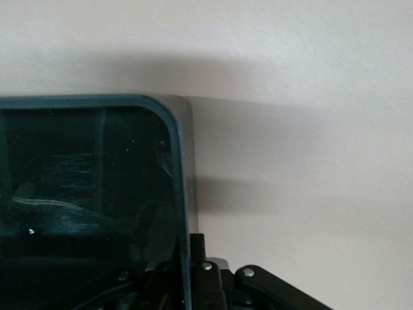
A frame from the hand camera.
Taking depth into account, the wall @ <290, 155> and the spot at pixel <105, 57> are 149 millimetres apart.
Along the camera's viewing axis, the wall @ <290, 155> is 187 millimetres out.
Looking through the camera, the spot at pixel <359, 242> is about 207 millimetres away.
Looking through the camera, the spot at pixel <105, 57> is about 171 millimetres away.
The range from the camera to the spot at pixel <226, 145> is 187 millimetres.
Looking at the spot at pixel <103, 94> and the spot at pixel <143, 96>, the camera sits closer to the spot at pixel <143, 96>.
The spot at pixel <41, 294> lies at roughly 221 millimetres from the camera.
